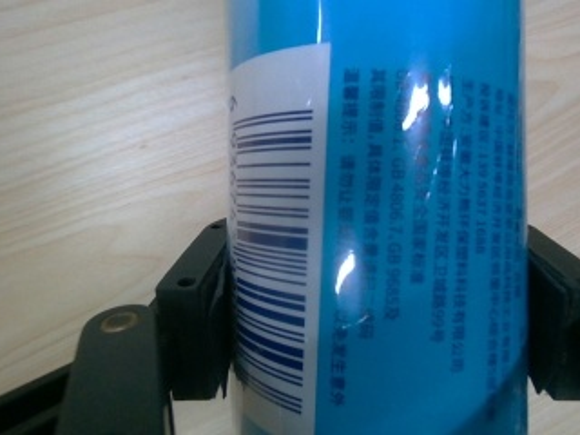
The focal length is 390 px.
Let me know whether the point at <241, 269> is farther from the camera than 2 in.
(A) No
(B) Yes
B
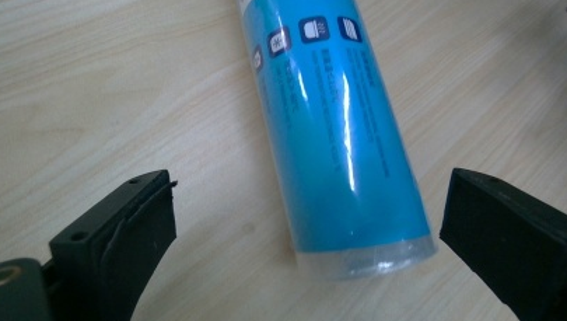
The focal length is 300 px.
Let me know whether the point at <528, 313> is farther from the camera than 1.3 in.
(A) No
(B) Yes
B
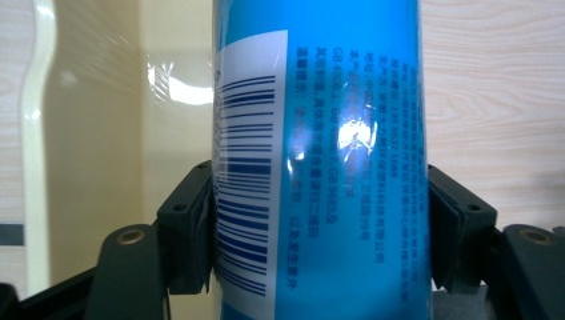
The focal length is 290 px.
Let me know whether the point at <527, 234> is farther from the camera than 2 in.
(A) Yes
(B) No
A
